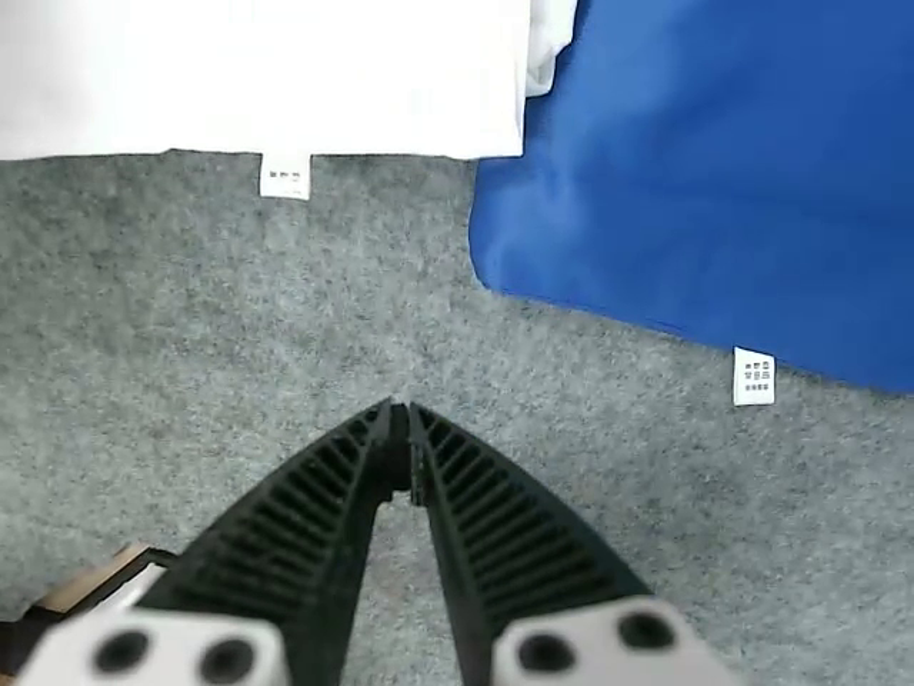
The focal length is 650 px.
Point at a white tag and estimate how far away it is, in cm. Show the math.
Position in the image: (753, 368)
Opposite edges: (754, 352), (754, 405)
Size in pixels = 405 - 352 = 53 px
True size: about 1.8 cm
Depth = focal length * true size / size in pixels = 650 * 1.8 / 53 = 22.1 cm
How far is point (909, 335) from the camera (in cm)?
20.1
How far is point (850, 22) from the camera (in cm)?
16.7
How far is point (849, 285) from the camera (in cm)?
19.5
